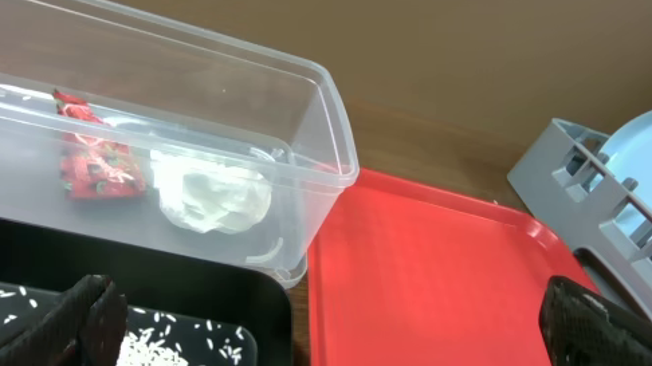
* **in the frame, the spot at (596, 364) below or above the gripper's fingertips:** below
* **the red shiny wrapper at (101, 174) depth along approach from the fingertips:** 14 cm
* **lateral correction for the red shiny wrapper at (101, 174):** left
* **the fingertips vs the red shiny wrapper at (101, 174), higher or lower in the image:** lower
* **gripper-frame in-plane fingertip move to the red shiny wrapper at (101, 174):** left: 13 cm / down: 5 cm
